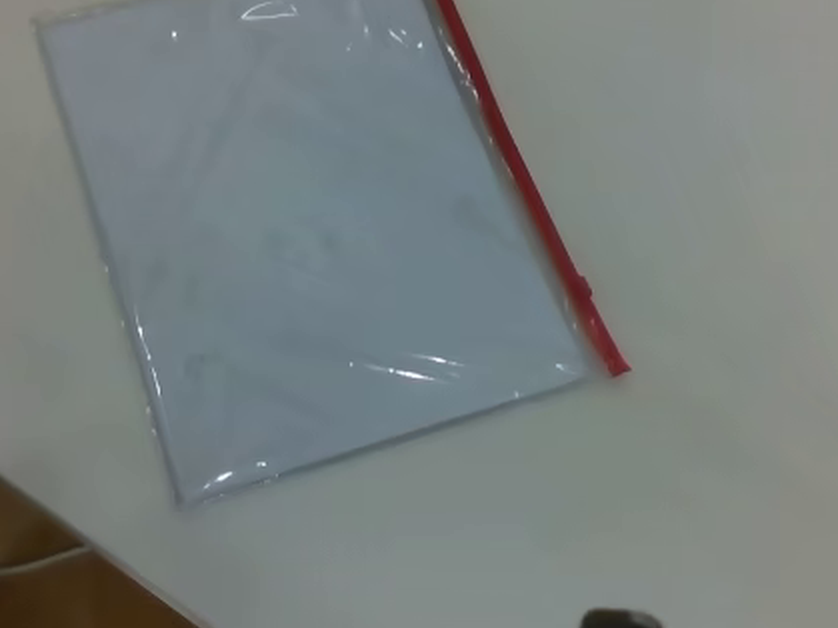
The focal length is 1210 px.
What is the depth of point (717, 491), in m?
0.60
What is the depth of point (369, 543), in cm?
57.8
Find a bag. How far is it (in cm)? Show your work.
Position in the image: (317, 211)
Edges: (104, 257), (510, 135)
Span in the image = √((510 − 104)² + (257 − 135)²) = 424 px
True span ≈ 23.2 cm
Distance = focal length × true span ÷ span in the image = 1210 × 23.2 ÷ 424 = 66.2 cm
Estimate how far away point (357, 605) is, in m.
0.56
